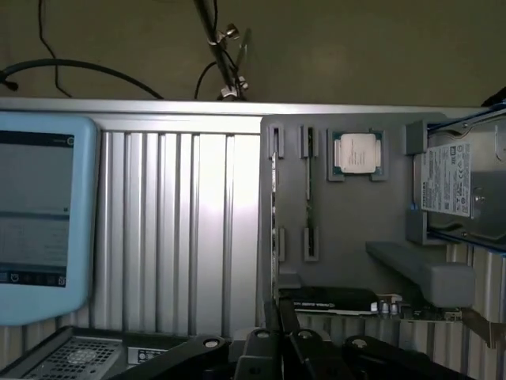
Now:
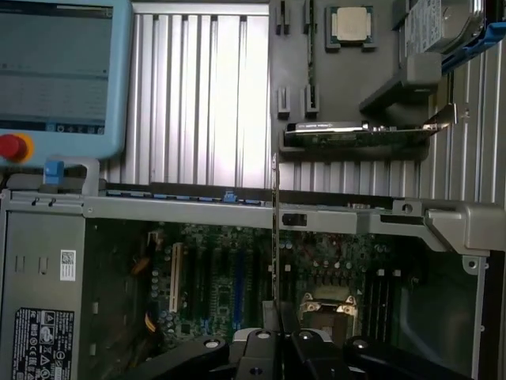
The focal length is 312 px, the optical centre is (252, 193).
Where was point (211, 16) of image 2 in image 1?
[192, 134]
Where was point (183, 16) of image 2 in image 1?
[160, 133]
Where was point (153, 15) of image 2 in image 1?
[125, 132]
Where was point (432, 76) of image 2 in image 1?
[462, 296]
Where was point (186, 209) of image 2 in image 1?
out of view
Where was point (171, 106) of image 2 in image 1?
[147, 240]
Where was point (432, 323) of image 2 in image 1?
out of view
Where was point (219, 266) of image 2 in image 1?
out of view
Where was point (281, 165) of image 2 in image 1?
hidden
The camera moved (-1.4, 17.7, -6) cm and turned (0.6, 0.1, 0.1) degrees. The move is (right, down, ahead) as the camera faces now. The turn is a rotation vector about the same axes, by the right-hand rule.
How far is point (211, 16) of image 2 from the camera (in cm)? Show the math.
Same point in image 1: (192, 134)
Lens distortion: small
Without the rotation = (192, 134) rotated by (-0.6, -0.1, -0.1) degrees = (191, 137)
Disparity in y = 137 - 16 = 121 px
Pixels from centre = 137 - 193 = -56 px
Depth = (focal length × move down - pixels from centre × move ahead) / disparity = (312 × 17.7 - (-56) × (-6)) / 121 = (5522.4 - 336) / 121 = 5186.4 / 121 = 42.9 cm
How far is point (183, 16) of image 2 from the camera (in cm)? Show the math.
Same point in image 1: (160, 133)
Lens distortion: small
Without the rotation = (160, 133) rotated by (-0.6, -0.1, -0.1) degrees = (159, 137)
Disparity in y = 137 - 16 = 121 px
Pixels from centre = 137 - 193 = -56 px
Depth = (focal length × move down - pixels from centre × move ahead) / disparity = (312 × 17.7 - (-56) × (-6)) / 121 = (5522.4 - 336) / 121 = 5186.4 / 121 = 42.9 cm
